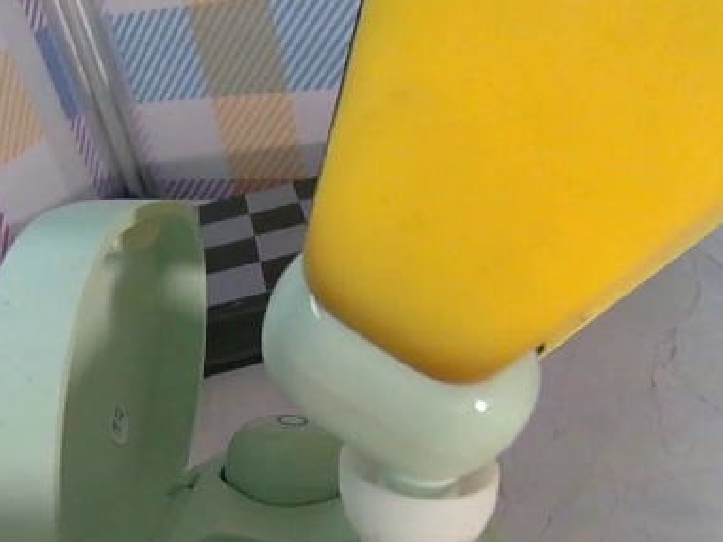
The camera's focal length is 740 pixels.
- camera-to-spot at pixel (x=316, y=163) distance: 753 millimeters
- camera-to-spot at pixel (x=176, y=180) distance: 819 millimeters
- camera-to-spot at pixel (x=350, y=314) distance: 48 millimeters
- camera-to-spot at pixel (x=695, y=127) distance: 40 millimeters
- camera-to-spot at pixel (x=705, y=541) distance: 321 millimeters
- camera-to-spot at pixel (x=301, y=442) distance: 89 millimeters
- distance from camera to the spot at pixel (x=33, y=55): 708 millimeters
